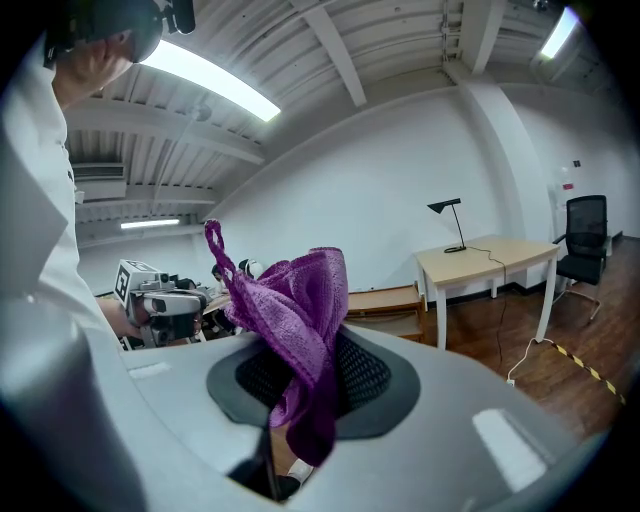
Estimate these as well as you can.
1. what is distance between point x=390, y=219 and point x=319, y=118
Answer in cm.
162.9 centimetres.
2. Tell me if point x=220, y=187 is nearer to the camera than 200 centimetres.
No.
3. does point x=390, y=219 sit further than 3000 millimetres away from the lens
No.
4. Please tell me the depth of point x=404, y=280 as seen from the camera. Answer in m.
1.598 metres.
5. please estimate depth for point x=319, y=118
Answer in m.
1.615 metres.
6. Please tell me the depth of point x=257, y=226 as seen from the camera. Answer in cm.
253.9 centimetres.
